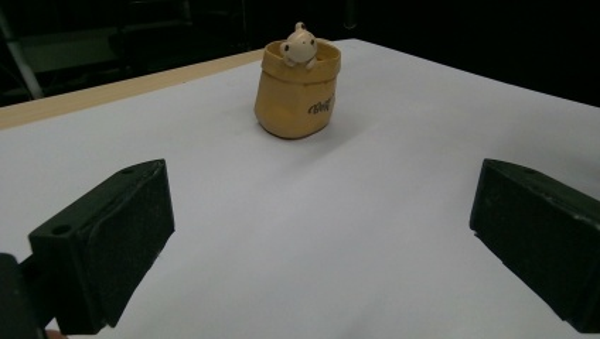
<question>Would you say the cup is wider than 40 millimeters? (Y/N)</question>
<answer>Y.</answer>
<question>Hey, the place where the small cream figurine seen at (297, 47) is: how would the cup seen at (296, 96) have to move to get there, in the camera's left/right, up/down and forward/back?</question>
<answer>1 millimeter right, 33 millimeters up, 33 millimeters back.</answer>
